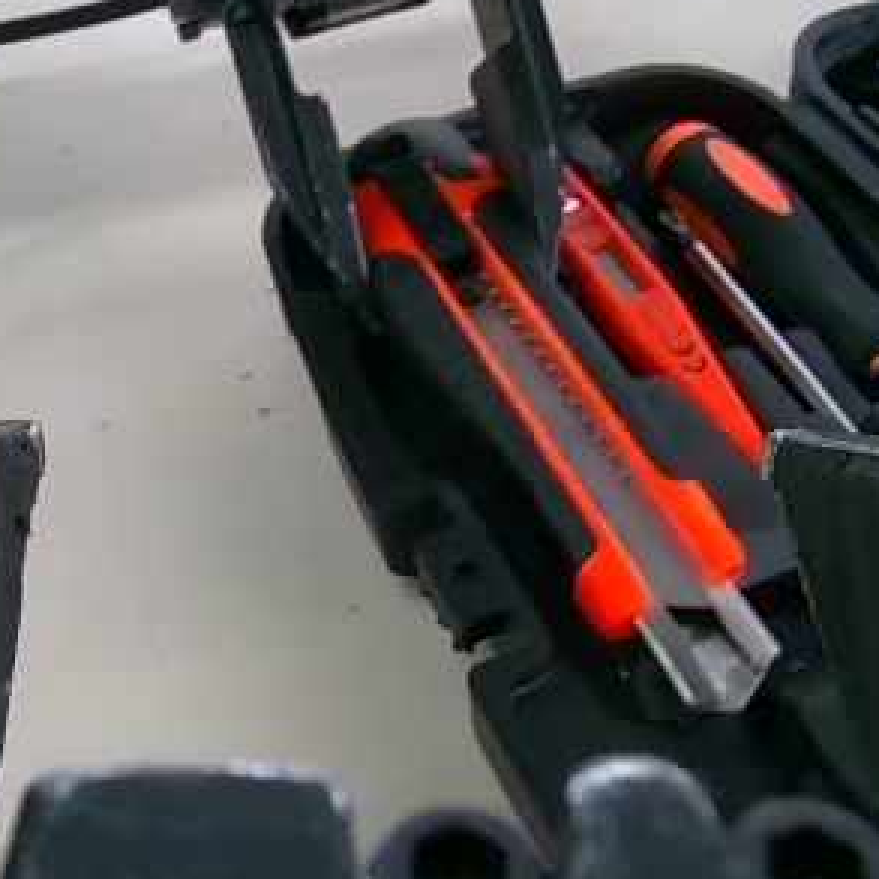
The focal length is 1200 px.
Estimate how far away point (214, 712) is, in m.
0.227
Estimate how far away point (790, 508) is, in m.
0.102
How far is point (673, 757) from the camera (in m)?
0.199
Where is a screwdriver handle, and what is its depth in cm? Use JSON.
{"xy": [751, 220], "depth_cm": 27.5}
